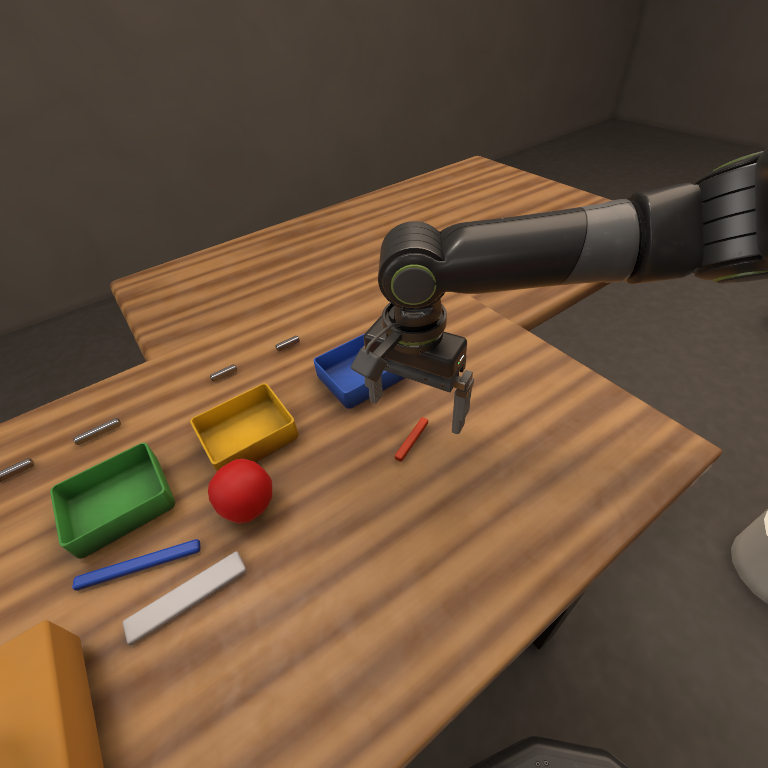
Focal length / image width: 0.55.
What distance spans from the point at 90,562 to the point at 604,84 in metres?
5.155

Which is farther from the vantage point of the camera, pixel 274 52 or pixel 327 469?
pixel 274 52

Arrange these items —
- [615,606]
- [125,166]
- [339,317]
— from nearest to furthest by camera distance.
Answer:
[339,317] < [615,606] < [125,166]

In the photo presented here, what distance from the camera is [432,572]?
0.484 meters

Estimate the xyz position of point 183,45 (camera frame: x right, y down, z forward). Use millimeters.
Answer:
(-972, -1641, 2113)

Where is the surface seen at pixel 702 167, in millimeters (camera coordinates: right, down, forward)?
(2439, -1658, 3336)

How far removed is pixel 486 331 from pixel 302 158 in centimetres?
248.6

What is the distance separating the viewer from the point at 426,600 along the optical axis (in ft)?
1.522

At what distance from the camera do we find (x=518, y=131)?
145.78 inches

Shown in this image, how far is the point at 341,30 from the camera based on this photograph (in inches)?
97.67

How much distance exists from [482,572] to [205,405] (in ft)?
1.560

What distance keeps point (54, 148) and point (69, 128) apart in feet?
0.386

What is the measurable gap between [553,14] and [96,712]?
4.462 m

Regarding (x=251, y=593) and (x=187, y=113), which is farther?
(x=187, y=113)

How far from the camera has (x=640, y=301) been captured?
2.200 metres

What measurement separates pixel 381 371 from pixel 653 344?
1.975 meters

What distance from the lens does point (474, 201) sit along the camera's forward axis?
1160 millimetres

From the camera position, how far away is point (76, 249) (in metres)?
2.318

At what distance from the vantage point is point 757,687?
3.522 ft

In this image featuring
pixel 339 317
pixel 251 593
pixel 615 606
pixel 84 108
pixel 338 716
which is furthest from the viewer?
pixel 84 108

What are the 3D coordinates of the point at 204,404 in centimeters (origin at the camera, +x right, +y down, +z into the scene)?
(-28.4, 3.2, 69.0)

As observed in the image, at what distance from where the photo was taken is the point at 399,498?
0.551 meters

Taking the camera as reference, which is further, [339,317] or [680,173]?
[680,173]
